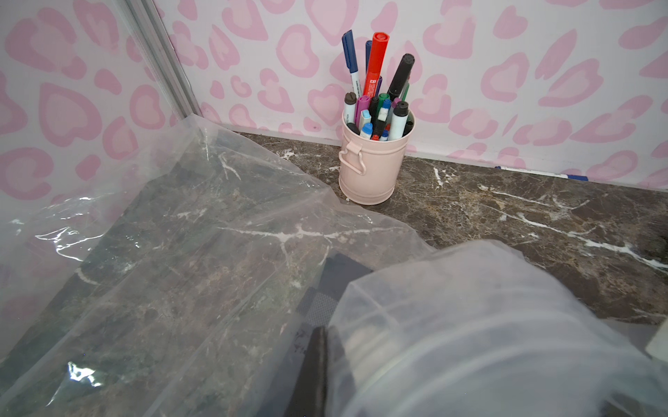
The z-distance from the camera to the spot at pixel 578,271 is 11.9in.
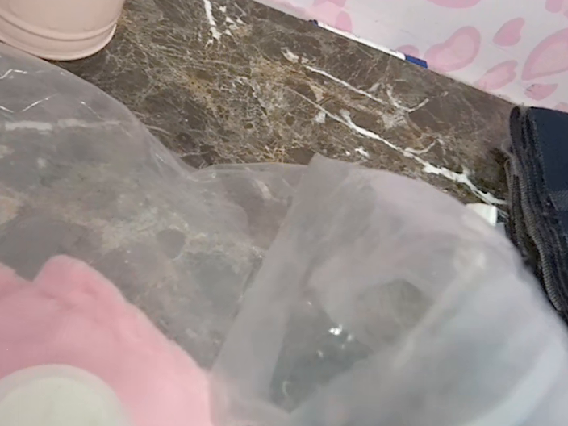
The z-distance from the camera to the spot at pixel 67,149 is 11.1in.
